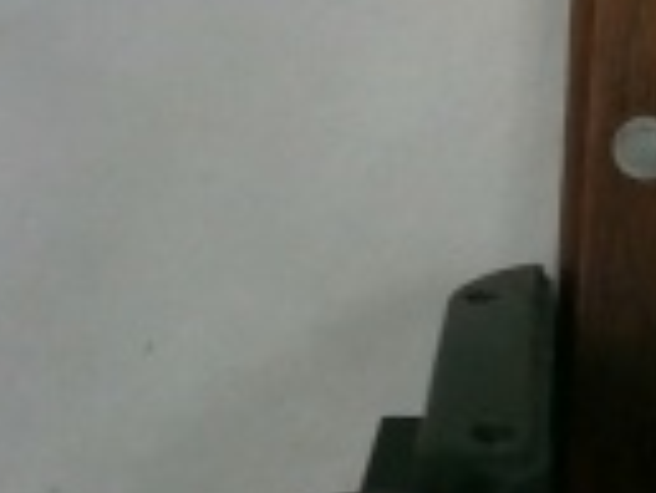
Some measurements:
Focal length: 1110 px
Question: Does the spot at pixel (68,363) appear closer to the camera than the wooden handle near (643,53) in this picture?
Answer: Nope

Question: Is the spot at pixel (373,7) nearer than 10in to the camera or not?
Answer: Yep

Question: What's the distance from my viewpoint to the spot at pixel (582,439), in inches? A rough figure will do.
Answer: 3in

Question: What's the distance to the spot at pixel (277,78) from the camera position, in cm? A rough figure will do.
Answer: 12cm

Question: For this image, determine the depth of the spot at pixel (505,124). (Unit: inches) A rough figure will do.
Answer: 4in

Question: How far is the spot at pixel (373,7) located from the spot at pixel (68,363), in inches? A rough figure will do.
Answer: 2in

